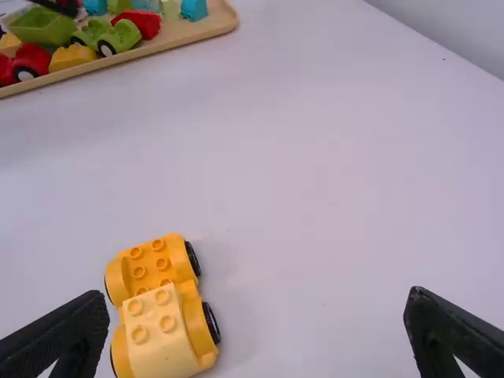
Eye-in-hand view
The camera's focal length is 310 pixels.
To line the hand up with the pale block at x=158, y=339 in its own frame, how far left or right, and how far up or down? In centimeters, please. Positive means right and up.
-5.3, -7.3

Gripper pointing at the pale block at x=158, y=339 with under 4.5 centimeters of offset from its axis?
nope

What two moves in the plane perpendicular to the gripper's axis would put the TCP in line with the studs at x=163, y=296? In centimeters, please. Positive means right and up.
-5.4, -6.2

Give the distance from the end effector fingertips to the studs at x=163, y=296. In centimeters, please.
10.6

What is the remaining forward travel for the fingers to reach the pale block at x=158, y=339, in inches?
1.8

